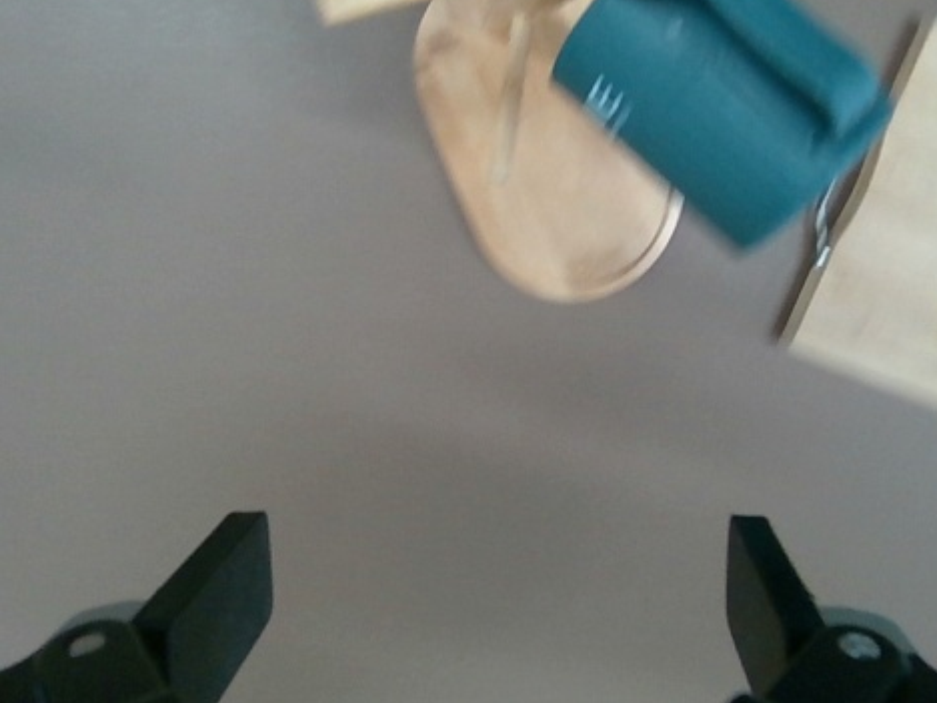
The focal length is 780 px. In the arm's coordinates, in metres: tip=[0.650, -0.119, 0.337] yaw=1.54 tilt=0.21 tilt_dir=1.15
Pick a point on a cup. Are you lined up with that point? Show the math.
Cup: pixel (721, 81)
Going straight down, the gripper lands at: (428, 280)
Offset right in the image ≈ 0.082 m
Offset up in the image ≈ 0.104 m
Image right, in the arm's axes = (cos(yaw), sin(yaw)) = (cos(1.54), sin(1.54)) = (0.031, 1.000)
Image up, in the arm's axes = (-sin(yaw), cos(yaw)) = (-1.000, 0.031)
Move = offset right × image right + offset up × image up = 0.082 × (0.031, 1.000) + 0.104 × (-1.000, 0.031) = (-0.101, 0.085) m
Target = tip + move = (0.650, -0.119) + (-0.101, 0.085) = (0.549, -0.034) m
Distance to move = √((-0.101)² + 0.085²) = 0.132 m
Lined up (within 0.02 m)? 0.132 ≥ 0.02, so no
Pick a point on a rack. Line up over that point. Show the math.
Rack: pixel (541, 209)
Going straight down, the gripper lands at: (428, 280)
Offset right in the image ≈ 0.072 m
Offset up in the image ≈ 0.043 m
Image right, in the arm's axes = (cos(yaw), sin(yaw)) = (cos(1.54), sin(1.54)) = (0.031, 1.000)
Image up, in the arm's axes = (-sin(yaw), cos(yaw)) = (-1.000, 0.031)
Move = offset right × image right + offset up × image up = 0.072 × (0.031, 1.000) + 0.043 × (-1.000, 0.031) = (-0.041, 0.073) m
Target = tip + move = (0.650, -0.119) + (-0.041, 0.073) = (0.609, -0.046) m
Distance to move = √((-0.041)² + 0.073²) = 0.084 m
Lined up to begin with (within 0.02 m)? 0.084 ≥ 0.02, so no
